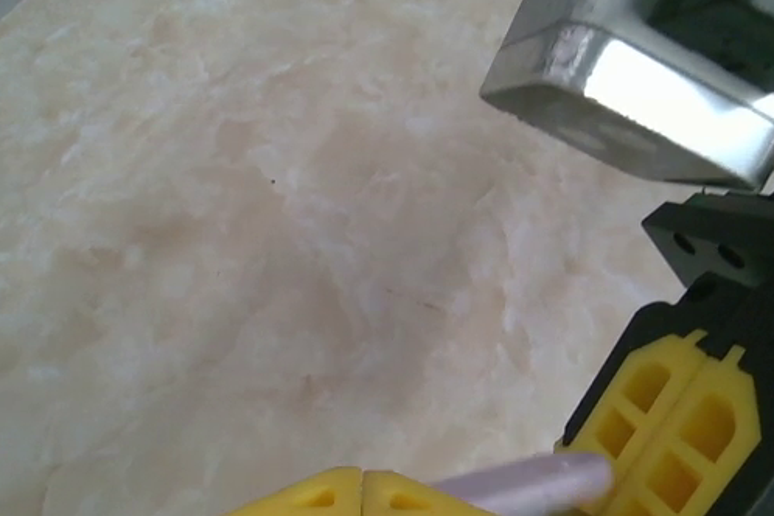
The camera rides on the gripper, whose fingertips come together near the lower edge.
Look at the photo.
So if I just push forward from here, do I pass within 2 centimetres of the tag at x=524, y=488? (Y/N) N
Measure the sideways offset of the metal bracket at x=633, y=72 from the jaws. Answer in centimeters. No need to be exact. Right: 4 centimetres
